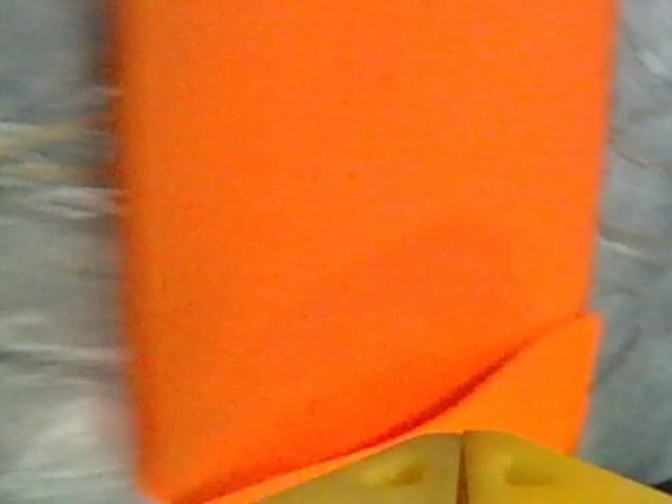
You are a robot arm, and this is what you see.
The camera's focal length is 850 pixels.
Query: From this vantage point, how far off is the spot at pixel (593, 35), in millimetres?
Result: 151
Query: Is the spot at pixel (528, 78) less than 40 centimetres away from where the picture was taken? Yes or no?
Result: Yes
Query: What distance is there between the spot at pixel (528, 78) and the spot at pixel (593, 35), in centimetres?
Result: 2.1
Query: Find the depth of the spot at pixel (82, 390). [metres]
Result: 0.104
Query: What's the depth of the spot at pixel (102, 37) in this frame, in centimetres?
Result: 9.4
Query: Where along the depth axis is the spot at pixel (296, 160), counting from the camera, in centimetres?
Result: 11.4
